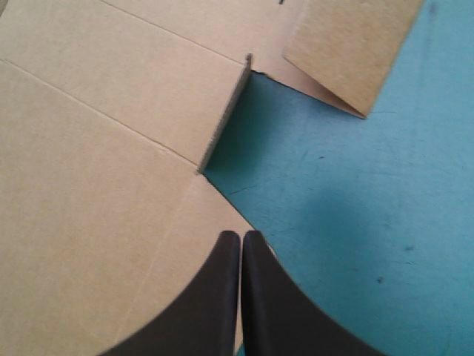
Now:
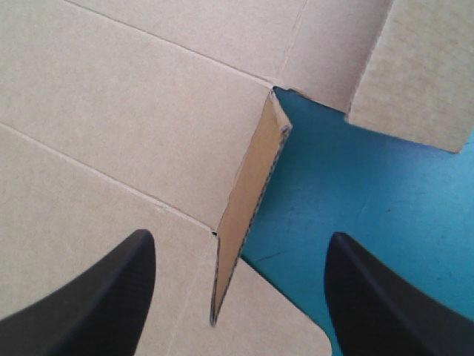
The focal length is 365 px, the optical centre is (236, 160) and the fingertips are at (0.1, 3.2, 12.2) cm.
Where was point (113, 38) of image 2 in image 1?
[146, 34]
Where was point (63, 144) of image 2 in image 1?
[97, 102]
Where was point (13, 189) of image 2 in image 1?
[51, 134]
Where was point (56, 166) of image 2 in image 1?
[89, 118]
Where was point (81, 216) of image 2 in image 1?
[100, 157]
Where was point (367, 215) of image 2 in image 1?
[307, 160]
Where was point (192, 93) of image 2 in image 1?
[196, 72]
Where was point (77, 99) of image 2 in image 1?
[114, 72]
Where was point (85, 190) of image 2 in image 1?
[107, 136]
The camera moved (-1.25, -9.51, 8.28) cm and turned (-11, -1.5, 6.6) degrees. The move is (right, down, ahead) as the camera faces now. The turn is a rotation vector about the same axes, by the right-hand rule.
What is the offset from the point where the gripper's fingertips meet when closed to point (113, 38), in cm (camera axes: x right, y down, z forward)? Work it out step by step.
Same point in image 1: (146, 34)
Lens distortion: small
Corrected for the turn = (146, 34) rotated by (11, 1.5, -6.6) degrees = (129, -38)
Shift in y = -38 - 38 = -76 px
Pixels from centre = -38 - 160 = -198 px
Depth = (focal length · move down - pixels from centre · move ahead) / shift = (365 · (-9.51) - (-198) · 8.28) / (-76) = (-3471.15 - (-1639.44)) / (-76) = -1831.71 / (-76) = 24.1 cm
Right of the camera = (x - centre x) · depth / focal length = (113 - 236) · 24.1 / 365 = -8.1 cm
Down from the camera = (y - centre y) · depth / focal length = (38 - 160) · 24.1 / 365 = -8.1 cm
Offset = (right, down, depth) - fingertips = (-8.1, -8.1, 24.1) - (0.1, 3.2, 12.2) = (-8.2, -11.3, 11.9) cm
Between the fingers? no
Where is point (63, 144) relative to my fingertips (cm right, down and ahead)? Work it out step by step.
Same point in image 1: (97, 102)
Lens distortion: small
Corrected for the turn = (97, 102) rotated by (11, 1.5, -6.6) degrees = (92, 45)
Shift in y = 45 - 144 = -99 px
Pixels from centre = 45 - 160 = -115 px
Depth = (focal length · move down - pixels from centre · move ahead) / shift = (365 · (-9.51) - (-115) · 8.28) / (-99) = (-3471.15 - (-952.2)) / (-99) = -2518.95 / (-99) = 25.4 cm
Right of the camera = (x - centre x) · depth / focal length = (63 - 236) · 25.4 / 365 = -12.0 cm
Down from the camera = (y - centre y) · depth / focal length = (144 - 160) · 25.4 / 365 = -1.1 cm
Offset = (right, down, depth) - fingertips = (-12.0, -1.1, 25.4) - (0.1, 3.2, 12.2) = (-12.1, -4.3, 13.2) cm
Between the fingers? no
